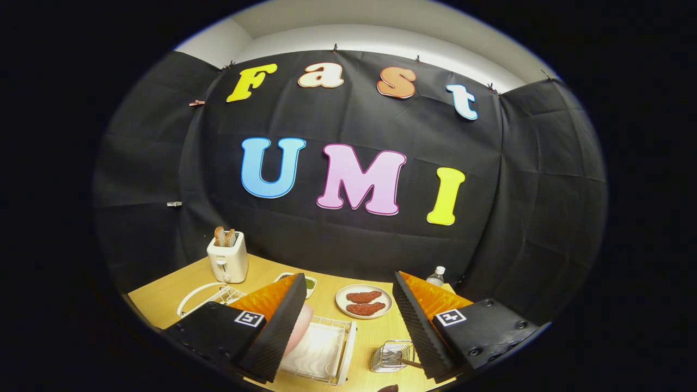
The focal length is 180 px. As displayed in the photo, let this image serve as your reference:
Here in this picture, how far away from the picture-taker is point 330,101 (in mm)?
673

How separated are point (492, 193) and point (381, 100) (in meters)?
0.796

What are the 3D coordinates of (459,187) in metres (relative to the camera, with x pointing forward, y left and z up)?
(0.751, -0.517, 0.090)

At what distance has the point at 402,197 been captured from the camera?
2.459 ft

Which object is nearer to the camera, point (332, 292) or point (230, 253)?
point (230, 253)

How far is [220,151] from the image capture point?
67.8cm

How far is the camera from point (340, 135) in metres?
0.701

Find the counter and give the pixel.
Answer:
(163,299)

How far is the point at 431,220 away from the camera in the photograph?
2.526ft

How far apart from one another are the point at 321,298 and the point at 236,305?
542mm

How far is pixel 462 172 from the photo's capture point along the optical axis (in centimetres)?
74.2

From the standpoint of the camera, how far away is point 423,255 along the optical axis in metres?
0.786

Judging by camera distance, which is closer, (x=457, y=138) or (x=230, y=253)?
(x=230, y=253)

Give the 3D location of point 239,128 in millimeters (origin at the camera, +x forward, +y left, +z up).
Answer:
(665, 548, 417)

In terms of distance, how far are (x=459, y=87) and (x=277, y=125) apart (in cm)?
101.6

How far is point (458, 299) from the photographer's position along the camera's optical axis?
81 mm
